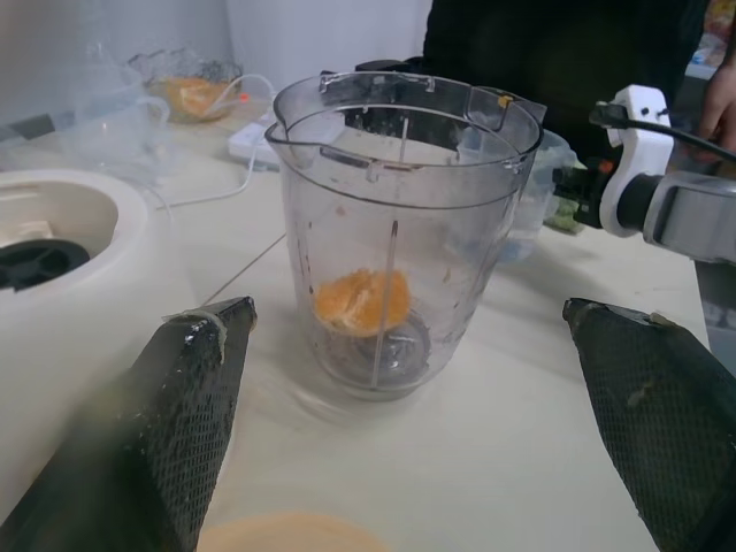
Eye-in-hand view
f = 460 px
From the lens, the orange segments located at 362,301 is about 22.4 centimetres away.
Straight-line distance, point 171,389 to point 70,299: 10.9 centimetres.
Between point 70,299 and point 469,97, the more distant from the lens is point 469,97.
